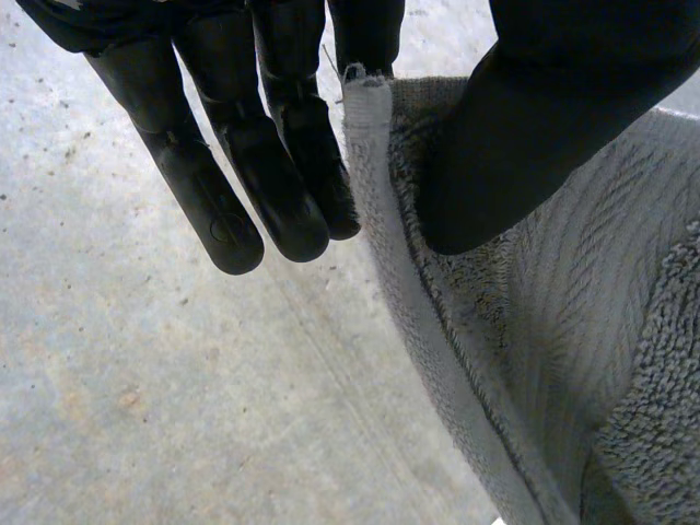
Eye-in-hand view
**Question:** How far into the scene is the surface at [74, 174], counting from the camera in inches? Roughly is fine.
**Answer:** 25

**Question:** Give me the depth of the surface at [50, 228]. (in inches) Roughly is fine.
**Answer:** 23

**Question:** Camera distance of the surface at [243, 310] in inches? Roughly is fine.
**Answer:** 24

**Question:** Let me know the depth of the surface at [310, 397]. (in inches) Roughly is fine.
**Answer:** 23

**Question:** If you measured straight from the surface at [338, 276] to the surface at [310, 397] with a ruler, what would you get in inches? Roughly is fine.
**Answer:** 7

